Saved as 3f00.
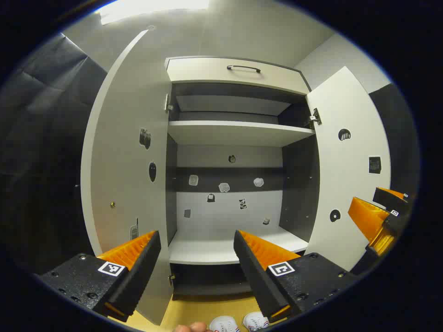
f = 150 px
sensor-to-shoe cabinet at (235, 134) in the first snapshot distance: 529 mm.
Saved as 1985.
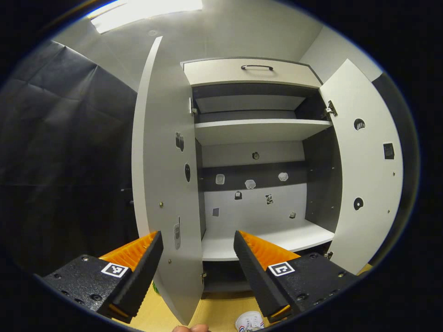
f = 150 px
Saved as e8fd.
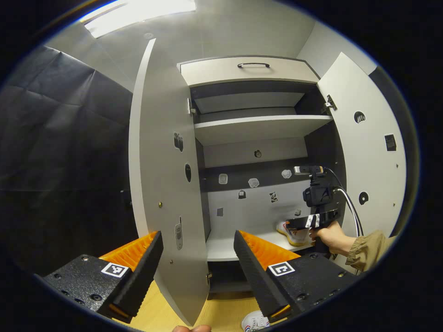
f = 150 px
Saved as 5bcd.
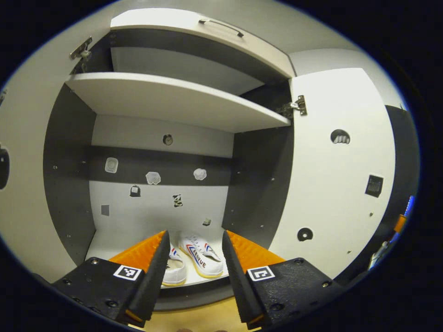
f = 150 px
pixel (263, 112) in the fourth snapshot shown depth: 283 mm.
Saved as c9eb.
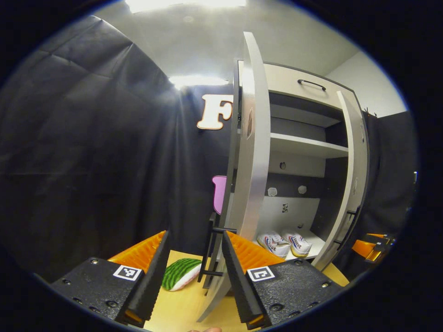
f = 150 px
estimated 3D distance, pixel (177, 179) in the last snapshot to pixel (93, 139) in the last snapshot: 591 mm.
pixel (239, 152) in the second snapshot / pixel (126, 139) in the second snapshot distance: 739 mm.
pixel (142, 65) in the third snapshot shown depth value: 165 mm.
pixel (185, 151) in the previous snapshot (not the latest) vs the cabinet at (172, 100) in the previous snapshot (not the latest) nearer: The cabinet at (172, 100) in the previous snapshot (not the latest).
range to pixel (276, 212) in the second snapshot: 695 mm.
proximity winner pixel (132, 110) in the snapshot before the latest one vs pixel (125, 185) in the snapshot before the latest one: Pixel (132, 110) in the snapshot before the latest one.
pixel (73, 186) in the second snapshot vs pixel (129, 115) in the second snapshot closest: Pixel (73, 186) in the second snapshot.
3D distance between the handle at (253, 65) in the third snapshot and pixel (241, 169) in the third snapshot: 532 mm.
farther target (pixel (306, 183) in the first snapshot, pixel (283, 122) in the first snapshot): Pixel (283, 122) in the first snapshot.
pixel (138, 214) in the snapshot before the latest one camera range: 383 mm.
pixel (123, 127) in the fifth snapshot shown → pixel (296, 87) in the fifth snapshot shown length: 755 mm.
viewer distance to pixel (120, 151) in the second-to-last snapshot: 347 mm.
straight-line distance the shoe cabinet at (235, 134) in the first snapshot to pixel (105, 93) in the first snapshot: 457 mm.
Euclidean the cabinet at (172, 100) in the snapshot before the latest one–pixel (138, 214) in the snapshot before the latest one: 386 mm.
